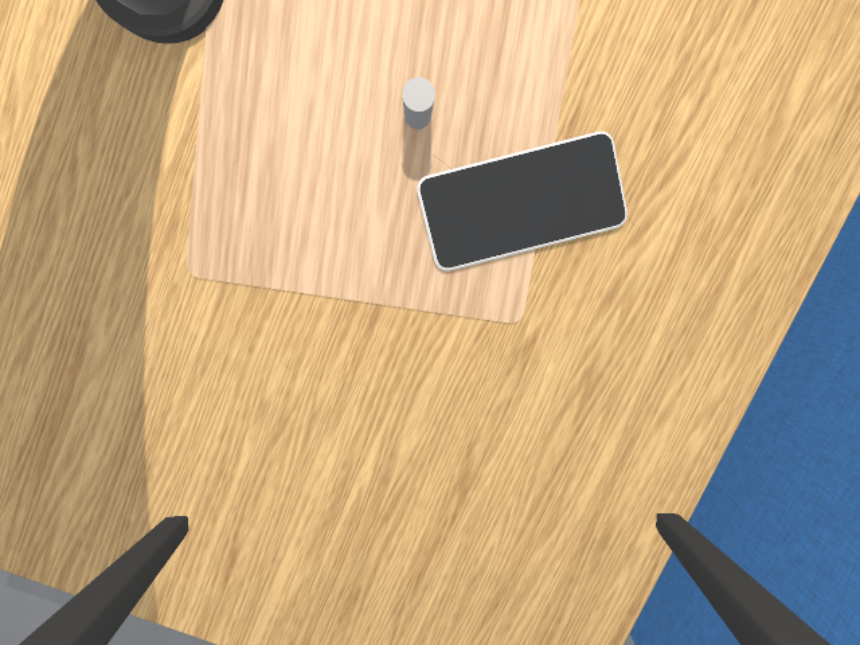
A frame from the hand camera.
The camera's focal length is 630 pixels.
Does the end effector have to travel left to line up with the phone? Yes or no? no
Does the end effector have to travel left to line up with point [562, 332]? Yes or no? no
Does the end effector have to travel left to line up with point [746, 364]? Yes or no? no
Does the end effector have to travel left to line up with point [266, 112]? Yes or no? yes
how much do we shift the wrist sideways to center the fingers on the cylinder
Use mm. left: 2 mm
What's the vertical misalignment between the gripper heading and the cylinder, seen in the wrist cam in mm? up: 139 mm
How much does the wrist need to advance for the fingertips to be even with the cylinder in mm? approx. 260 mm
